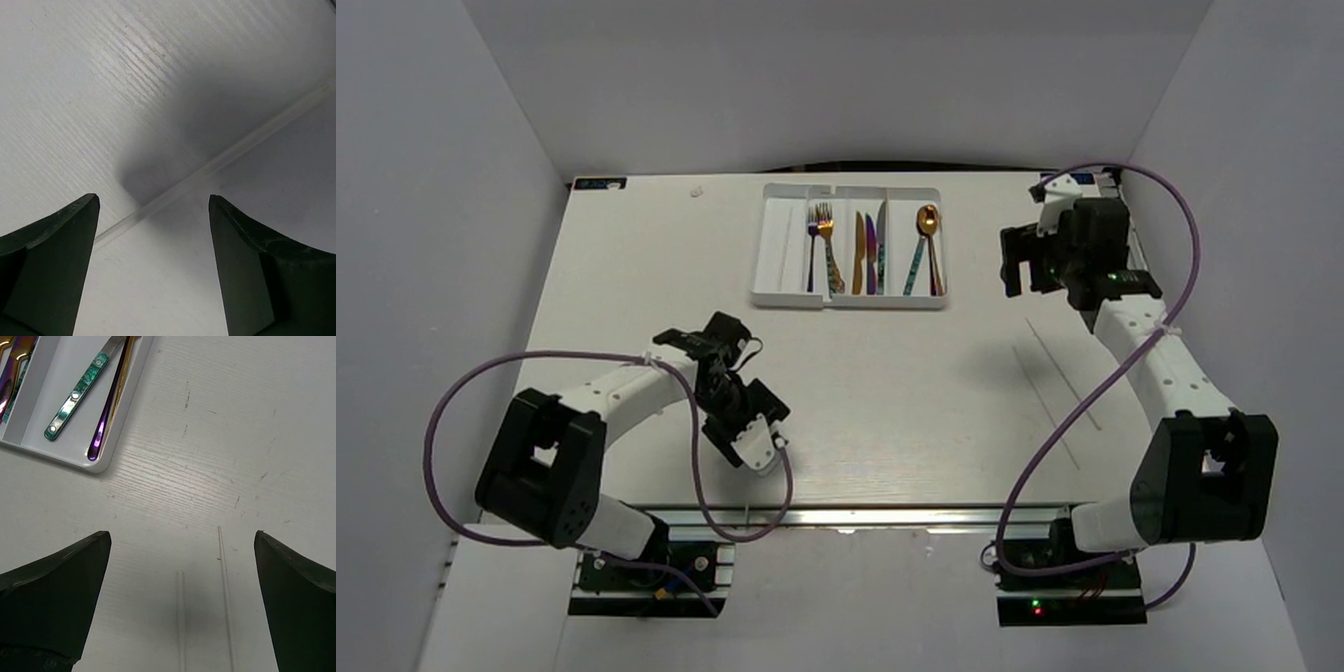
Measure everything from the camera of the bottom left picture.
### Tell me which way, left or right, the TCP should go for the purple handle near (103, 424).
Left

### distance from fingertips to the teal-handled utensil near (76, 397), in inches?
9.6 in

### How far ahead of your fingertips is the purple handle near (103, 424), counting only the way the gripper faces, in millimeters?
188 mm

